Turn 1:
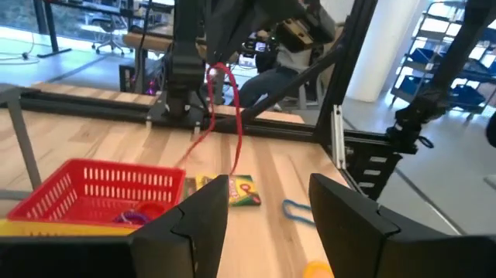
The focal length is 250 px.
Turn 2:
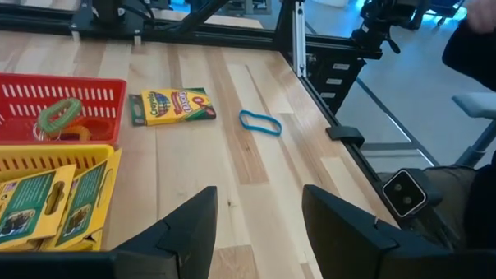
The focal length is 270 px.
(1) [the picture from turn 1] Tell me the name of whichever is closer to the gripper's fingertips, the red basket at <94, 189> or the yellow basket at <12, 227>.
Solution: The yellow basket.
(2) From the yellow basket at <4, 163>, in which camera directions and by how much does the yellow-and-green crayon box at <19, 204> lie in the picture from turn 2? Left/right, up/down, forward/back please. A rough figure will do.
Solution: Right 3 cm, down 3 cm, back 2 cm.
